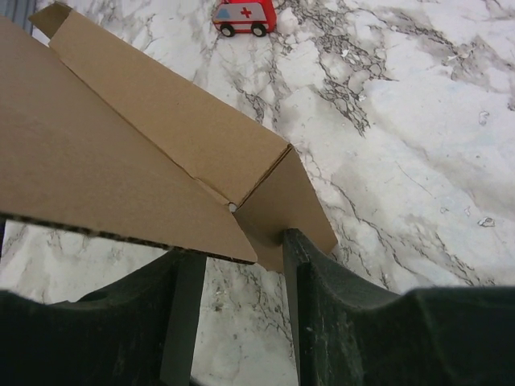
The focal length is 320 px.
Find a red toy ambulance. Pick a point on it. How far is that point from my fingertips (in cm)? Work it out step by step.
Where the fingertips would meet: at (244, 233), depth ≈ 14.9 cm
Red toy ambulance: at (247, 16), depth ≈ 31.9 cm
Forward = object depth − fingertip depth = 31.9 − 14.9 = 17.0 cm
Right of the fingertips ≈ -0.5 cm
Down from the fingertips ≈ -19.9 cm
Total distance = √(forward² + right² + down²) = √(17.0² + (-0.5)² + (-19.9)²) = 26.2 cm
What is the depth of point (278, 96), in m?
0.292
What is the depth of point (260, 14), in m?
0.310
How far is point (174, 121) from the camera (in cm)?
12.9
